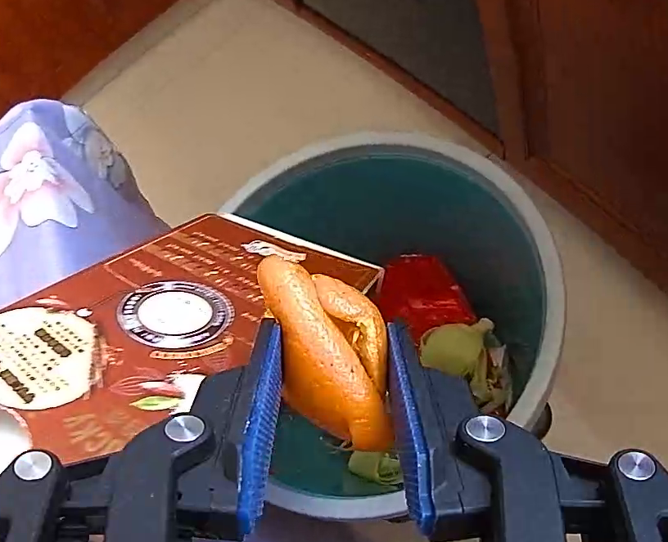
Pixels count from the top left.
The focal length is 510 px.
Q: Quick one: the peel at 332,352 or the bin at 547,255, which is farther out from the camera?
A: bin
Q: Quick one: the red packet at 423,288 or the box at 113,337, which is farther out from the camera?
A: red packet
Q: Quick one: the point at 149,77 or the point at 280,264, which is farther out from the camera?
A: point at 149,77
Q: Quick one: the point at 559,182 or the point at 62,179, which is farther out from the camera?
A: point at 559,182
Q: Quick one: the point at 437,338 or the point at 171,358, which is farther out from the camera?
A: point at 437,338
